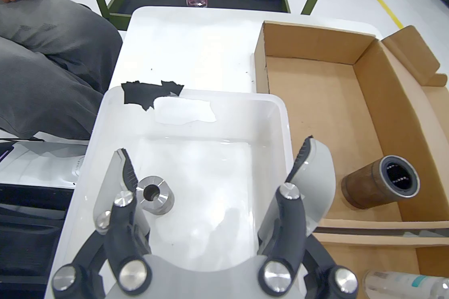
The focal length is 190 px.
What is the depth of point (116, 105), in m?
0.215
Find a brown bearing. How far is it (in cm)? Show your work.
Pixel: (380, 181)
Opposite edges: (374, 161), (385, 204)
Apparent span = √((385 − 374)² + (204 − 161)²) = 44 px
True span ≈ 5.2 cm
Distance = focal length × true span / apparent span = 190 × 5.2 / 44 = 22.5 cm
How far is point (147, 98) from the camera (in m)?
0.219
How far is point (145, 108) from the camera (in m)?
0.231
